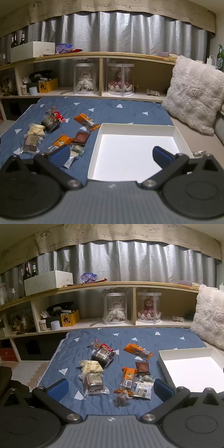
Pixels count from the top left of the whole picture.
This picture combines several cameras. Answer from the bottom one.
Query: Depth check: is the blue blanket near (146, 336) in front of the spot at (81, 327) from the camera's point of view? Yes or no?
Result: yes
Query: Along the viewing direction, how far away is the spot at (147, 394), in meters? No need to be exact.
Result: 0.36 m
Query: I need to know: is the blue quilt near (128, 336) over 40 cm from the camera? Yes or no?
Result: yes
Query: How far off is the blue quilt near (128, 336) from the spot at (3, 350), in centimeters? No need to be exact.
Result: 124 cm
